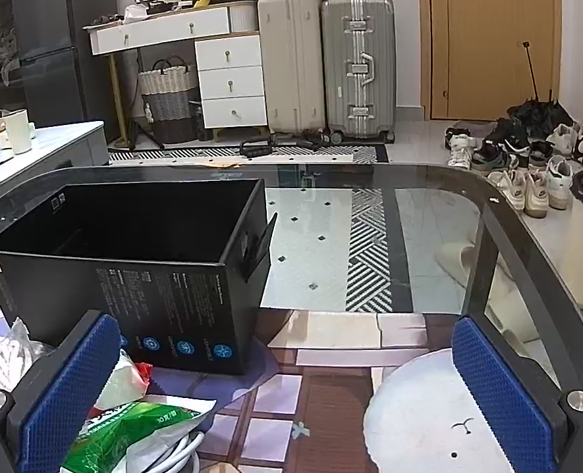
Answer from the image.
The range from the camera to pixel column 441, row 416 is 0.6 ft.
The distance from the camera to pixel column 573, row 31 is 5.6 ft.
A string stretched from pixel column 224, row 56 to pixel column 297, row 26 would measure 1.3 ft.
